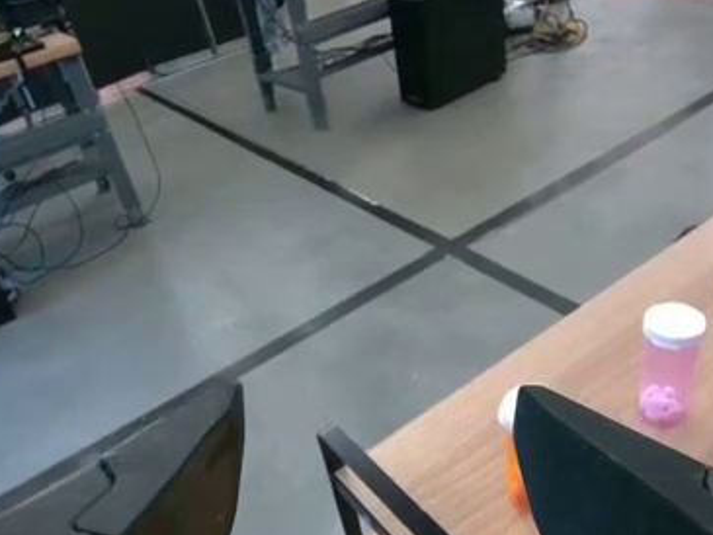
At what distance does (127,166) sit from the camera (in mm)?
3619

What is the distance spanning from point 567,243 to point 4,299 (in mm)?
2183

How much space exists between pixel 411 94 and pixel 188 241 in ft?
5.295

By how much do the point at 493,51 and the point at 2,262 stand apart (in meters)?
2.782

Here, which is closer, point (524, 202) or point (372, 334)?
point (372, 334)

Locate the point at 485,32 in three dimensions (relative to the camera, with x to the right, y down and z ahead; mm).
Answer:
(696, -1273, 3536)

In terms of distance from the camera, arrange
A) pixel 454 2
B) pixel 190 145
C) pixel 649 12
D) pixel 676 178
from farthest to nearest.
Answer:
pixel 649 12, pixel 190 145, pixel 454 2, pixel 676 178

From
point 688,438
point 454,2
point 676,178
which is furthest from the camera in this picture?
point 454,2

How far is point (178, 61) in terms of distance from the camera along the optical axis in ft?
16.133

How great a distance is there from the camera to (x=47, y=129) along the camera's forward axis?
2693mm

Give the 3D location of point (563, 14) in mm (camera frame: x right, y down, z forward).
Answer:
(1359, -1661, 4307)

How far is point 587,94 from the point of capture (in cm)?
332.3

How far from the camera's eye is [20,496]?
5.482 feet

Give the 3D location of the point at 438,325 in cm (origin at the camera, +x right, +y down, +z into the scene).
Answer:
(25.7, 18.4, 200.3)

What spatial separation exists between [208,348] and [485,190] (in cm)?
132.1

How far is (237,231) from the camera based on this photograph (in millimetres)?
2747

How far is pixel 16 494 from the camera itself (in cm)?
167.9

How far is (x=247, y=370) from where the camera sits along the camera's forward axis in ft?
6.461

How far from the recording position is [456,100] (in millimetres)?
3593

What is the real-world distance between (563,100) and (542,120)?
235 mm

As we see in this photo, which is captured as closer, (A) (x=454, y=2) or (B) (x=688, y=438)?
(B) (x=688, y=438)

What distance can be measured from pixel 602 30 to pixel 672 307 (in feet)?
14.137

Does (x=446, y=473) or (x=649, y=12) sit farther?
(x=649, y=12)
